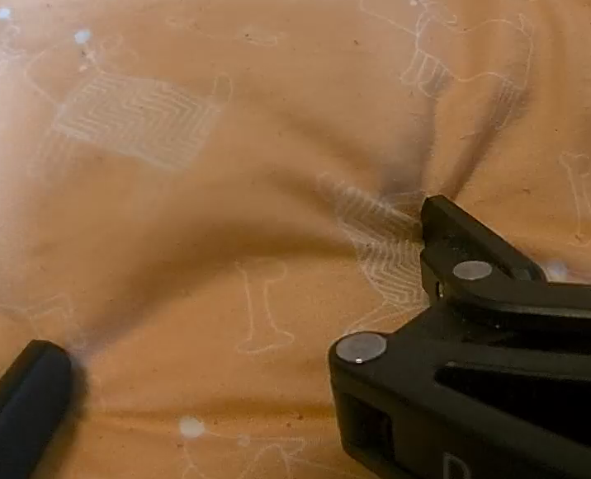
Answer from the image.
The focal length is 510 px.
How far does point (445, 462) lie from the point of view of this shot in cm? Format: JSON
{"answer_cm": 6}
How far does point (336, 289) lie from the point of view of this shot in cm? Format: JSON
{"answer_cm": 12}
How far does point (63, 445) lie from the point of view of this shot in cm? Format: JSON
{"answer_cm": 10}
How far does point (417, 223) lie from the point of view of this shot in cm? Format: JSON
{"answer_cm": 12}
